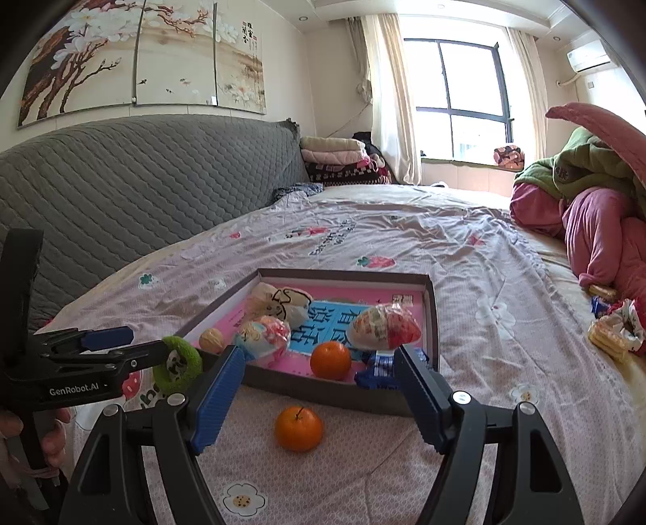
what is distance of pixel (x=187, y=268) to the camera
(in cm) 54.0 centimetres.
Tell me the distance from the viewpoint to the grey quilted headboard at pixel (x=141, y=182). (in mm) 663 millimetres.
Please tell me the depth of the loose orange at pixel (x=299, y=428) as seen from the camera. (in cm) 16.3 centimetres.
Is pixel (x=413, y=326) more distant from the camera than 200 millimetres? Yep.
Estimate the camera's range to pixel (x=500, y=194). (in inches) 85.1 inches.
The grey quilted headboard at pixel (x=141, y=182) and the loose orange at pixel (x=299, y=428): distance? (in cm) 92.7 centimetres.
